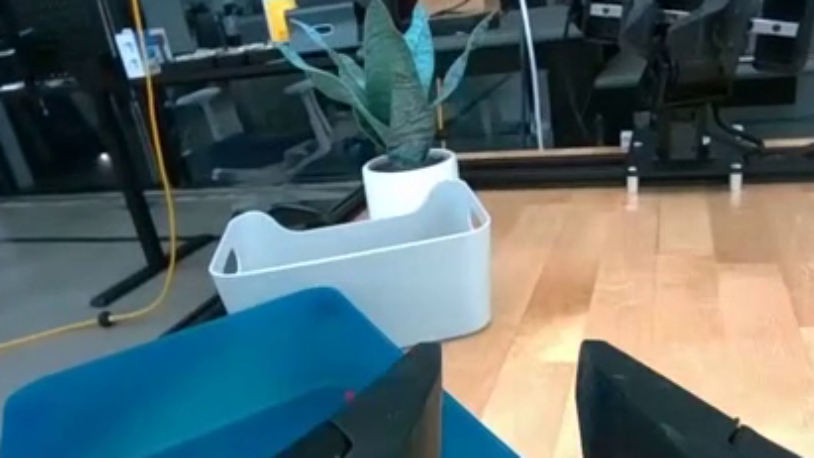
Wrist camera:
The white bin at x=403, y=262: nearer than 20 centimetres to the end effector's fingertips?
no

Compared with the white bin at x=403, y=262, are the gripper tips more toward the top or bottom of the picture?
Bottom.

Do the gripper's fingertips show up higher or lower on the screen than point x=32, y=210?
Lower.

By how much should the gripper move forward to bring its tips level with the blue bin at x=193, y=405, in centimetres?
Approximately 24.0 centimetres.

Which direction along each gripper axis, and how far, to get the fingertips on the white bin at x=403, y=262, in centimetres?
4.6 centimetres to the left; 9.0 centimetres down; 30.4 centimetres forward.

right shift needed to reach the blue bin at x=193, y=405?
no

